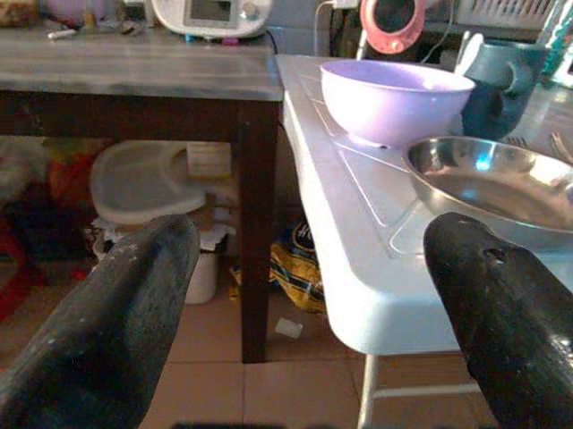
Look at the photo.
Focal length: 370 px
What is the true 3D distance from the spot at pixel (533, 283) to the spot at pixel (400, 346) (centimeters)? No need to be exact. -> 13
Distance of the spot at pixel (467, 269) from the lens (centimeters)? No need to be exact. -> 8
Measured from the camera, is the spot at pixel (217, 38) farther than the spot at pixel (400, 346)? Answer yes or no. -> yes
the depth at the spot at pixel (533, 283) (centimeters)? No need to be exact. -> 6
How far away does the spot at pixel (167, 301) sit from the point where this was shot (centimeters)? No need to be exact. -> 8
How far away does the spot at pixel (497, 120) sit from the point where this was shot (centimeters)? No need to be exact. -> 36
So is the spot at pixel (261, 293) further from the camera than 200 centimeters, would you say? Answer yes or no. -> no
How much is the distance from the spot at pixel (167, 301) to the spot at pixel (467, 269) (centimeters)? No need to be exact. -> 6
